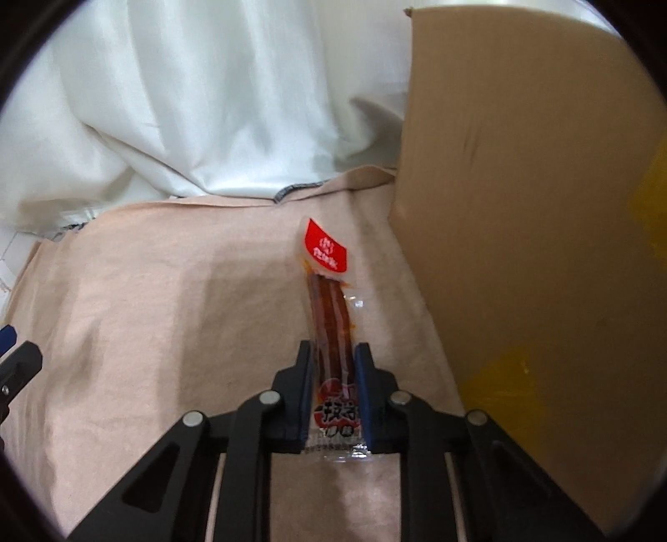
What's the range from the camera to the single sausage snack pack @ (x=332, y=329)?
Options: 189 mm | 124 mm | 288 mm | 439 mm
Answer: 124 mm
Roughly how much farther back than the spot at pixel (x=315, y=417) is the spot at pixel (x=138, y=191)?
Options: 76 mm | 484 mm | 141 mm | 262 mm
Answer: 141 mm
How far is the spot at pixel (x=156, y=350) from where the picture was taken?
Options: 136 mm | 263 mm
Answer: 136 mm
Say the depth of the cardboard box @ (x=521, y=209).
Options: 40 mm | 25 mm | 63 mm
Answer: 63 mm
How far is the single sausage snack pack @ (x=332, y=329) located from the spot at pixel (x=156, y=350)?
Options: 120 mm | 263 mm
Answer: 120 mm
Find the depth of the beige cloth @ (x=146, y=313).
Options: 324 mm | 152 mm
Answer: 152 mm
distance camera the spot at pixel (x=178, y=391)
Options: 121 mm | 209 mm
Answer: 121 mm
